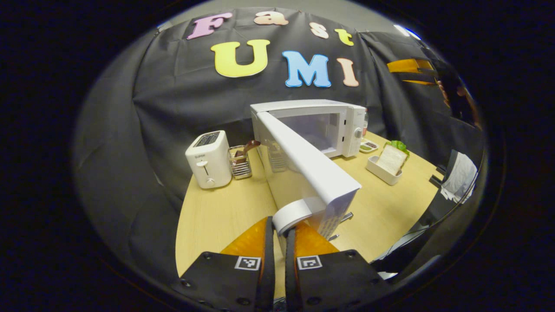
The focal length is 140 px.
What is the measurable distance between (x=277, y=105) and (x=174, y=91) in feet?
1.956

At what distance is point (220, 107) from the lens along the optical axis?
66.8 cm

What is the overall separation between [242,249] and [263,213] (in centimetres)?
31.4

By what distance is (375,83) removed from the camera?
2.808 feet

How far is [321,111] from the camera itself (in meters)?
0.464

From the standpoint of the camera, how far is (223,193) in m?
0.459

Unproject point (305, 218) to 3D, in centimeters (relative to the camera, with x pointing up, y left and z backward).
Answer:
(-6.3, -2.6, -11.7)

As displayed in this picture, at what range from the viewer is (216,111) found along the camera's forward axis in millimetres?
668

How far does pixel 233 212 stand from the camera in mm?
375

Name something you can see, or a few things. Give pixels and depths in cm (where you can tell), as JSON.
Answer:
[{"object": "wire rack", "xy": [240, 162]}, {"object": "white tray", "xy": [381, 171], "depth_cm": 43.8}, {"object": "white microwave oven", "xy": [342, 125], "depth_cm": 53.6}, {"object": "white toaster", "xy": [209, 159], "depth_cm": 41.6}, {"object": "small dish", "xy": [368, 146], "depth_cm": 68.4}, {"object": "wooden worktop", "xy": [225, 212], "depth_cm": 37.3}]

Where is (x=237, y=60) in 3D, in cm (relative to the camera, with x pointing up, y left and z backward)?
(63.4, 22.7, -57.7)

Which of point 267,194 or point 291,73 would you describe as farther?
point 291,73

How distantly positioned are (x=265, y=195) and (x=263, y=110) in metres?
0.314

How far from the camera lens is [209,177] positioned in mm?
444

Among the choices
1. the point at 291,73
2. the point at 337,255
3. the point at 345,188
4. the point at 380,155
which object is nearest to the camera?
the point at 337,255

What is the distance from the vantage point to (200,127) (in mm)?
675

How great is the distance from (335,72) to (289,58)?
1.248ft

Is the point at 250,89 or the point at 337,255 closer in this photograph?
the point at 337,255
